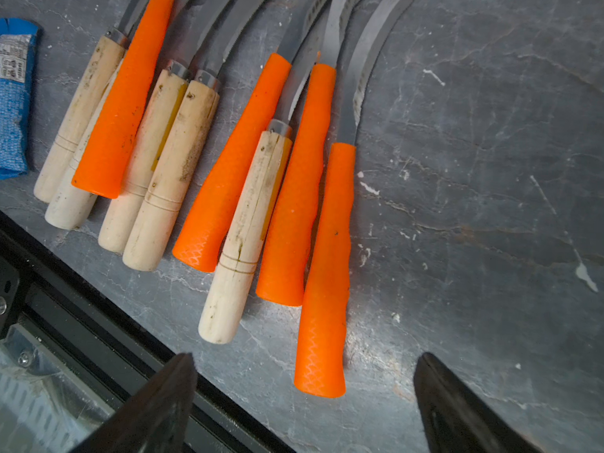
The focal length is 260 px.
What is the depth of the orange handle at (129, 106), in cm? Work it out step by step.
Real size ~ 13.5 cm
Edge pixels: (93, 193), (173, 3)
Size in pixels = sqrt((173 - 93)**2 + (193 - 3)**2) = 206 px
Distance = focal length * real size / size in pixels = 260 * 13.5 / 206 = 17.0 cm
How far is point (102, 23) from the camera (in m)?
0.22
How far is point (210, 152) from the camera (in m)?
0.20
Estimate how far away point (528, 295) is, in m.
0.15
